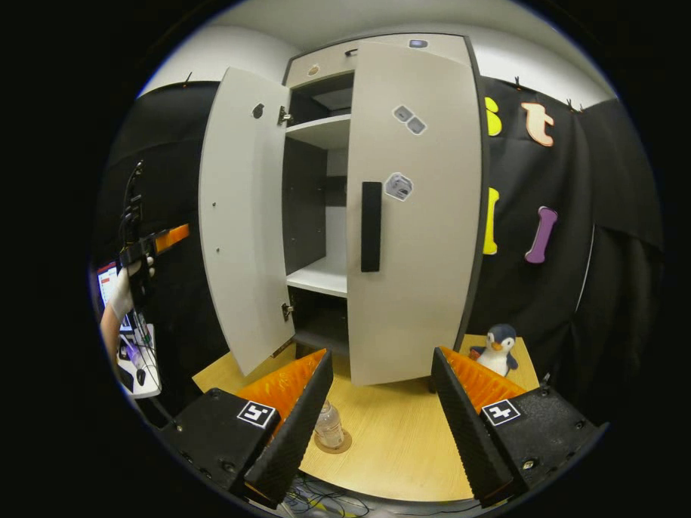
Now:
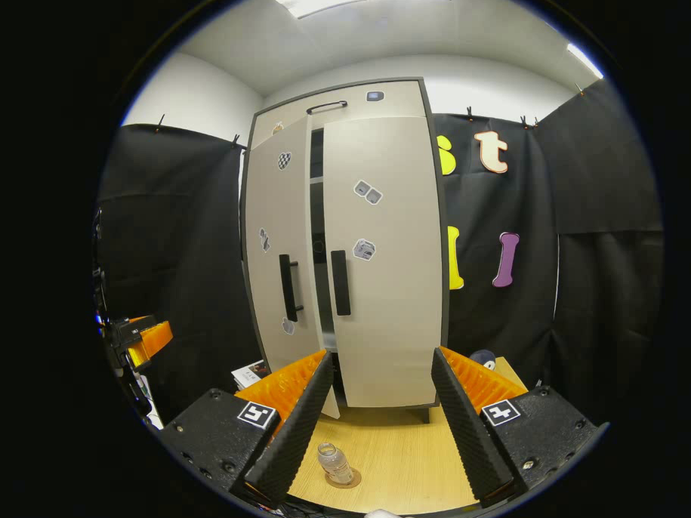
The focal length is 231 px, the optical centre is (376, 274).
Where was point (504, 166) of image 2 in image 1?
[549, 140]
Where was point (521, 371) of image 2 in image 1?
[536, 355]
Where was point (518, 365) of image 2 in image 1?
[533, 349]
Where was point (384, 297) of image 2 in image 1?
[412, 248]
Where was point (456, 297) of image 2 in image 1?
[487, 264]
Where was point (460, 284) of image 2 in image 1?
[493, 250]
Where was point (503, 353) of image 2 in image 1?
[523, 333]
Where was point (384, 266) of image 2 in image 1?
[419, 215]
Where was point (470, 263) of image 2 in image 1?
[505, 230]
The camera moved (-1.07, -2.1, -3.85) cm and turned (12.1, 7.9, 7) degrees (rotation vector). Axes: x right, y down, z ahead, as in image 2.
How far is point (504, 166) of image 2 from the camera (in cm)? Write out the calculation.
In image 1: (549, 140)
Lens distortion: too large to triangulate
Depth ≈ 84.3 cm
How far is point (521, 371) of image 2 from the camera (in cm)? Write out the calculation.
In image 1: (536, 355)
Lens distortion: too large to triangulate
Depth ≈ 101.1 cm
